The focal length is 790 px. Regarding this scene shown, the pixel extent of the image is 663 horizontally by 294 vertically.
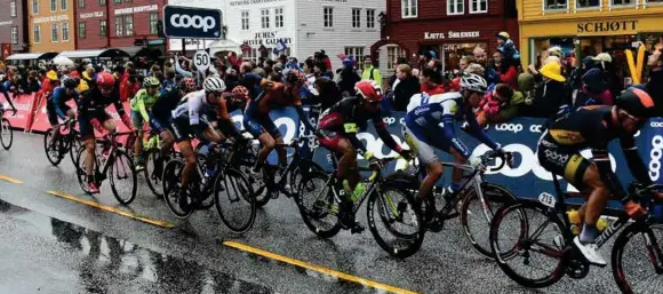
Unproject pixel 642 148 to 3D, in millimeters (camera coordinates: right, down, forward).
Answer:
(3947, 14, 9927)

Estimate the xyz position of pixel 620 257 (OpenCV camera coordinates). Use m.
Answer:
(2.32, 0.89, 6.30)

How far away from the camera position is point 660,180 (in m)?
9.69

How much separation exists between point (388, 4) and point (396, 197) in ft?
130

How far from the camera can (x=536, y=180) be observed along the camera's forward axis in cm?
1075

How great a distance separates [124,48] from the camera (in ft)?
203

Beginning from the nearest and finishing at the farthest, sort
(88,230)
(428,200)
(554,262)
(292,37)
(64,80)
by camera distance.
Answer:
(554,262) → (428,200) → (88,230) → (64,80) → (292,37)

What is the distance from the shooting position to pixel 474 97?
28.3 feet

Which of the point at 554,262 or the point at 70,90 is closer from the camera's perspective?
the point at 554,262

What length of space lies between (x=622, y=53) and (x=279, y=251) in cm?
2757

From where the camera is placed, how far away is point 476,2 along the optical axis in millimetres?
42979

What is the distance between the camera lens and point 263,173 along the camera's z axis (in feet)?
34.8

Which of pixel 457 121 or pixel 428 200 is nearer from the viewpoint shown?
pixel 428 200

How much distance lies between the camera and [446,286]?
7.12m

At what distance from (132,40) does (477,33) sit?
30907 millimetres

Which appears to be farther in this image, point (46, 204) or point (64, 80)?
point (64, 80)

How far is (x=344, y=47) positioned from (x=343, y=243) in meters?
42.9

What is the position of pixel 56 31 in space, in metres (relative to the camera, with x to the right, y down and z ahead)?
(-24.94, -10.48, 72.47)

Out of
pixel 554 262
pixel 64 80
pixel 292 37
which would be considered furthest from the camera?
pixel 292 37

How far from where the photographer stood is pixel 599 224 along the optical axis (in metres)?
6.56

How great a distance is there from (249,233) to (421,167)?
2323 millimetres

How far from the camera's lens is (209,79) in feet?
33.0

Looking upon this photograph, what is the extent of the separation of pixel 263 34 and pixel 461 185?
4292 cm
